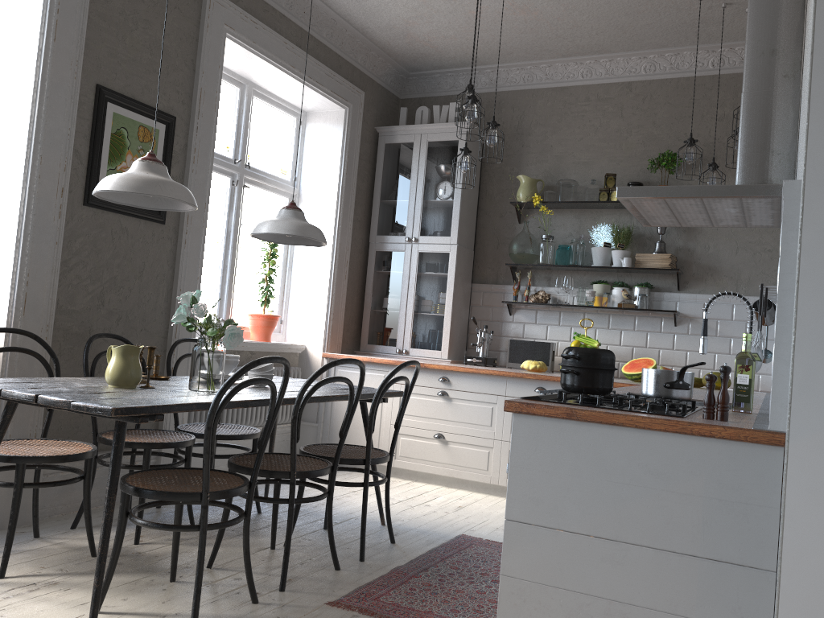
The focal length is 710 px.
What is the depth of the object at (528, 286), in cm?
561.1
